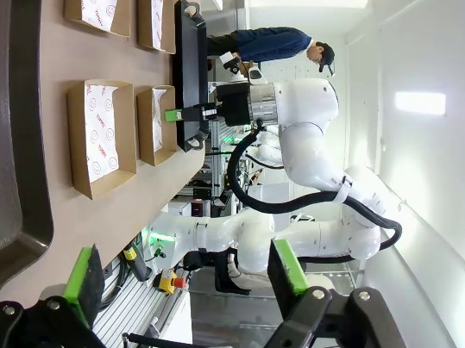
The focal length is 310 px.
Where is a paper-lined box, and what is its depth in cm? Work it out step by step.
Position in the image: (93, 106)
Opposite edges: (99, 79), (104, 193)
Apparent size = √((104 − 99)² + (193 − 79)²) = 114 px
Actual size ≈ 15.7 cm
Distance = focal length × actual size ÷ apparent size = 310 × 15.7 ÷ 114 = 42.7 cm
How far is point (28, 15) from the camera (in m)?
0.247
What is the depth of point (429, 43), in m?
2.172
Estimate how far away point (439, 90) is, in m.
2.082
